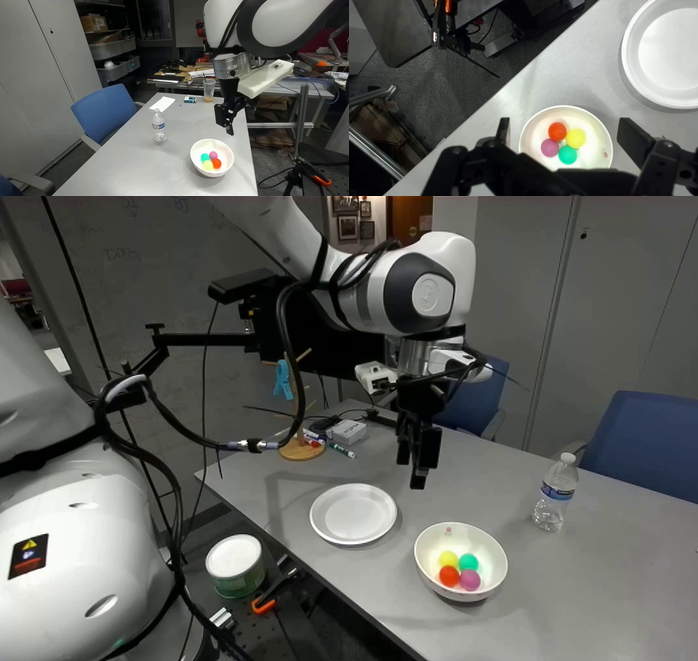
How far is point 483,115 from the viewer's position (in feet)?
1.591

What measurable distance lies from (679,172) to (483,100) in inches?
48.39

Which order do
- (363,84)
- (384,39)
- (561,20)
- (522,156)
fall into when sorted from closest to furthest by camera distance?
(522,156), (384,39), (561,20), (363,84)

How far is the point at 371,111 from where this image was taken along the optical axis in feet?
4.507

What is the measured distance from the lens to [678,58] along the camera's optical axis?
1.255 ft

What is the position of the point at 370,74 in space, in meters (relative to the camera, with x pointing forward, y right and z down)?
(1.436, -1.106, -0.171)

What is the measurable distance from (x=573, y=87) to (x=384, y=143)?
1.404 m

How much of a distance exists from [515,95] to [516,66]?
2.520 ft

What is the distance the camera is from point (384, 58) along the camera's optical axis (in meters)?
0.451

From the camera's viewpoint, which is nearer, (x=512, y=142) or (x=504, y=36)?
(x=512, y=142)

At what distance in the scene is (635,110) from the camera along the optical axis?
1.366 ft

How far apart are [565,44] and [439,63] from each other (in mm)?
1112

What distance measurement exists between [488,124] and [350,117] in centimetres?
143.9

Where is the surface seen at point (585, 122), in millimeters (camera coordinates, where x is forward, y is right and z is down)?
(413, 126, 49)

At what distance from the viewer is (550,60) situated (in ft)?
1.424

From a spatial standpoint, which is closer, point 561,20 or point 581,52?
point 581,52

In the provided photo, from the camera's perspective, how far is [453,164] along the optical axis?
0.098 meters

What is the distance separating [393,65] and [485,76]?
0.820 m

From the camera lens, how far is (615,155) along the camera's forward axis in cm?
44.0

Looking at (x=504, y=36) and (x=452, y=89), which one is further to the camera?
(x=452, y=89)

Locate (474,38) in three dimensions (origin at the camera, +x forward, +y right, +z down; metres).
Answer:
(1.207, -0.302, -0.365)

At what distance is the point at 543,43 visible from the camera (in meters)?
1.156

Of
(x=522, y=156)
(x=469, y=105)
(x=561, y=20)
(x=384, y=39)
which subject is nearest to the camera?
(x=522, y=156)
